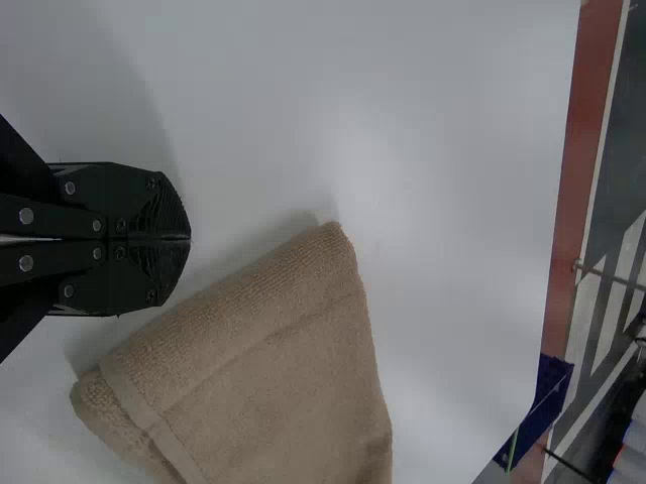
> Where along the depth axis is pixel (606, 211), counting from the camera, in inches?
128.8 in
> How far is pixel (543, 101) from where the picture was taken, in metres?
0.410 m
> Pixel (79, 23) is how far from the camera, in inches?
6.4 in
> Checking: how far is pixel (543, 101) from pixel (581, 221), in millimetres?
3125 mm
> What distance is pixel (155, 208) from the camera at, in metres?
0.172 m
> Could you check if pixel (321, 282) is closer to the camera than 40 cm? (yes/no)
yes
